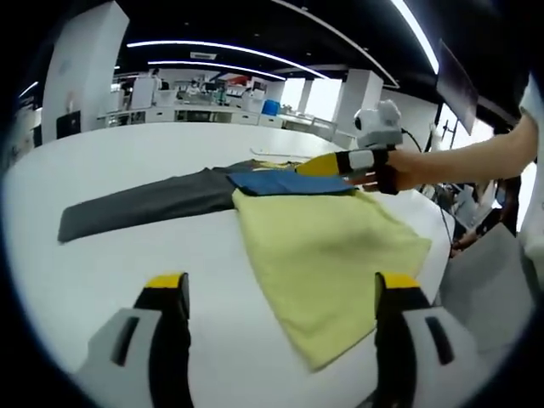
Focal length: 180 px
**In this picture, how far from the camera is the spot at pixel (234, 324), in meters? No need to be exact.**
0.12 meters

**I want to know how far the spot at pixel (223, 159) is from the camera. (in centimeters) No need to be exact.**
45 centimeters

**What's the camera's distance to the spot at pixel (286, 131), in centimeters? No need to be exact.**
114 centimeters

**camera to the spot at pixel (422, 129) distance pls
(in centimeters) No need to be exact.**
354 centimeters

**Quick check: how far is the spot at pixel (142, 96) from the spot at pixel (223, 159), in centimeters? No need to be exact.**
217 centimeters

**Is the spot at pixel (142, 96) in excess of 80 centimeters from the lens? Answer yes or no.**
Yes

